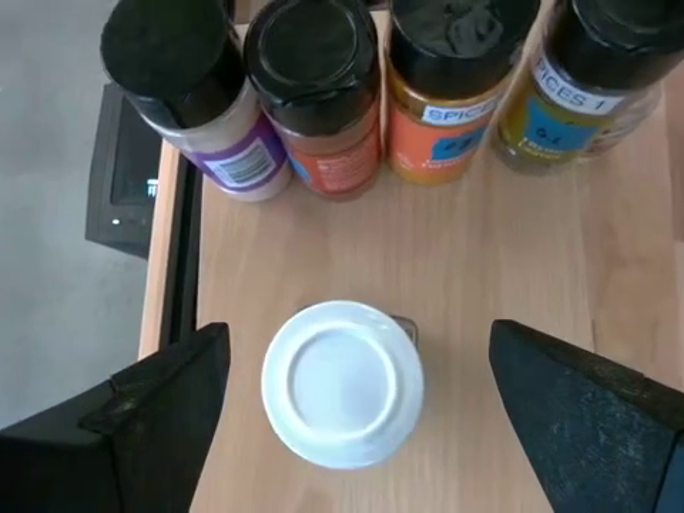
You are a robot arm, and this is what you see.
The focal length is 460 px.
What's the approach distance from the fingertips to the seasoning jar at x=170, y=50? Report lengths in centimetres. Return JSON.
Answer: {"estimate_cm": 6.3}
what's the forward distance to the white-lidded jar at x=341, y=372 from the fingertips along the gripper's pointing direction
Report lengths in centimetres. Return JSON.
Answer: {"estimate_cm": 1.1}
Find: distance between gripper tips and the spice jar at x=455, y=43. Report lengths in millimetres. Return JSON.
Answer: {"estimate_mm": 90}
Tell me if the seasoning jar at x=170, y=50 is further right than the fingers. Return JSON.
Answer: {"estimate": false}
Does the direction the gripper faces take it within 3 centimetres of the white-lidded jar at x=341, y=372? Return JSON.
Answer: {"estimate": true}
